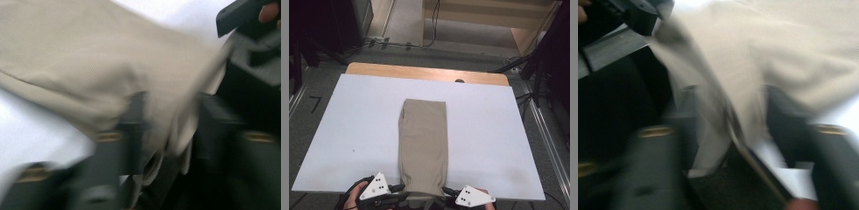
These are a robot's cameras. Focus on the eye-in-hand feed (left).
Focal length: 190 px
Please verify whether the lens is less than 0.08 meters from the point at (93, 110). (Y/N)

N

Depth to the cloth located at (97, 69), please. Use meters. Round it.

About 0.17 meters.

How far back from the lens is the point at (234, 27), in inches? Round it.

About 7 inches from the camera.

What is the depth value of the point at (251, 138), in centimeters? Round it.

6 centimeters or so.

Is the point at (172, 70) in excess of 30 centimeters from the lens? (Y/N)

N

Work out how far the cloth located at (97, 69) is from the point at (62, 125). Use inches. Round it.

approx 2 inches

